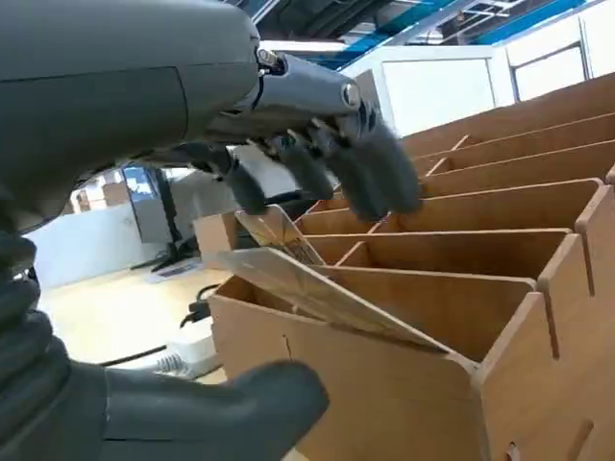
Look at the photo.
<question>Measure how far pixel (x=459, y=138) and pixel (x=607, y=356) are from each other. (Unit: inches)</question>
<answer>6 inches.</answer>
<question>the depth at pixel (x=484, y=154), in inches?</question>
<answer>8 inches.</answer>
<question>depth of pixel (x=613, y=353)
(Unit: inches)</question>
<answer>5 inches.</answer>
